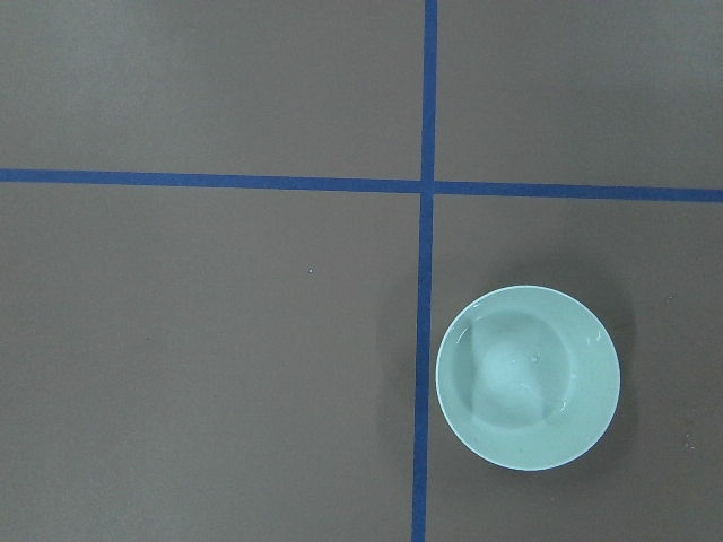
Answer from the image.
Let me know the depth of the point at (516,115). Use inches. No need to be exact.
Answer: 16
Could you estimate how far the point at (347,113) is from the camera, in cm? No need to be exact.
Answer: 41
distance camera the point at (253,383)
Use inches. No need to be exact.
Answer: 16
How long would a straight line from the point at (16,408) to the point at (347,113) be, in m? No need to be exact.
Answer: 0.34
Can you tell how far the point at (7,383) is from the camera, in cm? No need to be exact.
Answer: 40
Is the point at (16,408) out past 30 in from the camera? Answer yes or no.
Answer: no
